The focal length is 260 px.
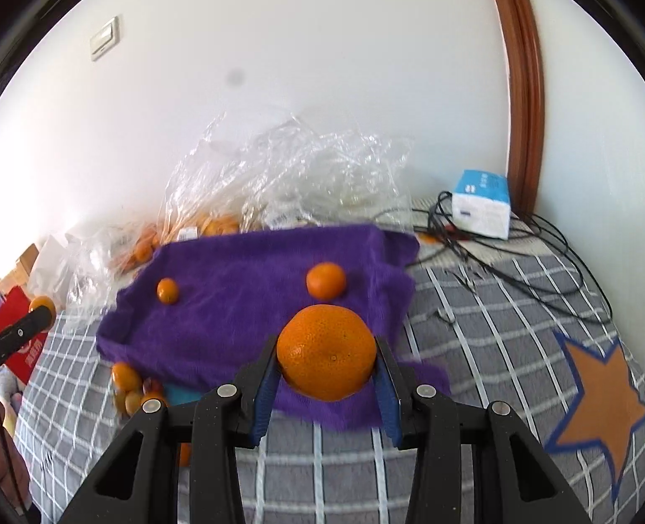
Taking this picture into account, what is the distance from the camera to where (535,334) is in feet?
0.581

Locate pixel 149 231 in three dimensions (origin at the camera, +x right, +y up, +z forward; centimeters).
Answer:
(-34.6, 6.5, 42.8)

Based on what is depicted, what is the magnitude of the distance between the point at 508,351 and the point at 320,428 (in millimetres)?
172

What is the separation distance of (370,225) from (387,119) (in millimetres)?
223

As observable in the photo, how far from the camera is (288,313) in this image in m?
0.254

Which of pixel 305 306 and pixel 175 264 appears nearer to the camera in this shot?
pixel 305 306

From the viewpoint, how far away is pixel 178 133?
389mm

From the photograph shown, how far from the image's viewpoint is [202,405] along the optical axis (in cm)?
6.2

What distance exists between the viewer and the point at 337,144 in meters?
0.335

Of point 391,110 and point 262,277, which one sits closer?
point 262,277

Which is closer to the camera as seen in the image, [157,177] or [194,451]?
[194,451]

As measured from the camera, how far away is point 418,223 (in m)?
0.366

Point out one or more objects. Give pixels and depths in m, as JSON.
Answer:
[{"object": "cloth", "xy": [246, 285], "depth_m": 0.302}]

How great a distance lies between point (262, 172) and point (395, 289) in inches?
11.78

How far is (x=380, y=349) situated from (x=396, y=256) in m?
0.209

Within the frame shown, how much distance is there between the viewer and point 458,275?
0.858ft

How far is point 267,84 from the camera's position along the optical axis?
0.352m

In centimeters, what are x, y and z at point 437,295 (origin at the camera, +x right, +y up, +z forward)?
(11.6, -3.2, 24.0)
